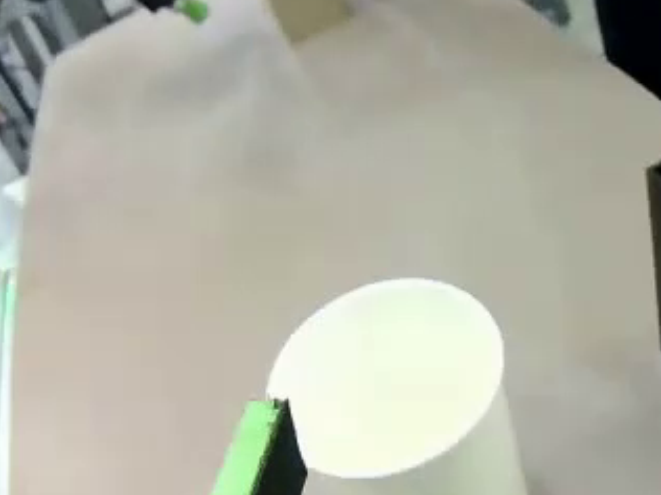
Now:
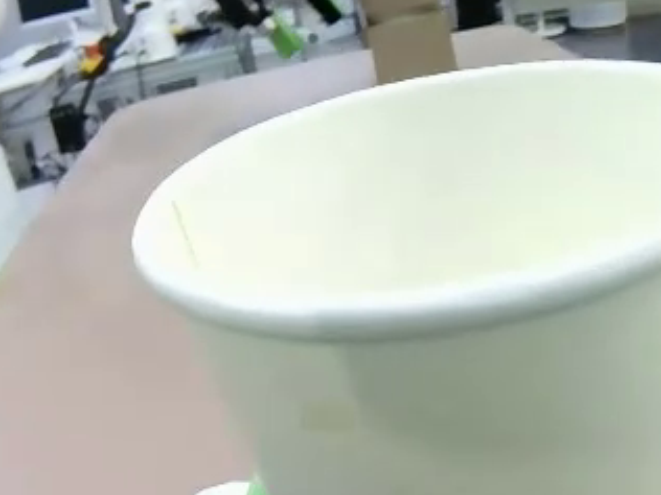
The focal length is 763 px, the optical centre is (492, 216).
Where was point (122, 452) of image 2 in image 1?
[182, 389]
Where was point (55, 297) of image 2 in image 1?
[79, 276]
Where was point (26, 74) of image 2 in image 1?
out of view
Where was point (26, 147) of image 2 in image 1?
out of view
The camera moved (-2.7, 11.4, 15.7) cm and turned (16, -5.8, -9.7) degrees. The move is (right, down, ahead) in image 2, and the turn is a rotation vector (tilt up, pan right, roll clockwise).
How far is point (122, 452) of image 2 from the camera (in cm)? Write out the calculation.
Same point in image 1: (182, 389)
Lens distortion: too large to triangulate
Depth by eye: about 31.4 cm
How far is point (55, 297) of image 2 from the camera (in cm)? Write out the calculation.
Same point in image 1: (79, 276)
Lens distortion: too large to triangulate
Depth by eye: about 47.0 cm
